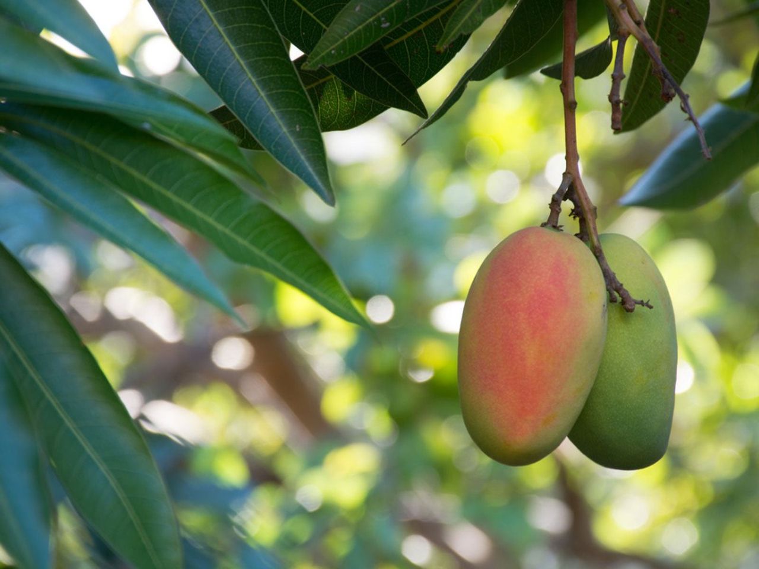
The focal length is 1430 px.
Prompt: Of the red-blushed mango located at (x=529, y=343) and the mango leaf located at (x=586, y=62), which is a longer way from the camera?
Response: the mango leaf

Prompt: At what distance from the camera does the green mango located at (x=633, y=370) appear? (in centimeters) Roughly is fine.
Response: 69 cm

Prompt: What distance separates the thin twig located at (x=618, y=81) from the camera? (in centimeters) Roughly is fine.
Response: 68 cm

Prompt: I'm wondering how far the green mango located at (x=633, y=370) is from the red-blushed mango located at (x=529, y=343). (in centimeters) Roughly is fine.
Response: 6 cm

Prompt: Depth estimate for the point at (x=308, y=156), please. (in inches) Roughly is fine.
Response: 27 in

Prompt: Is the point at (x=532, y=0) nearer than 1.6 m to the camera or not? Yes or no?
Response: yes

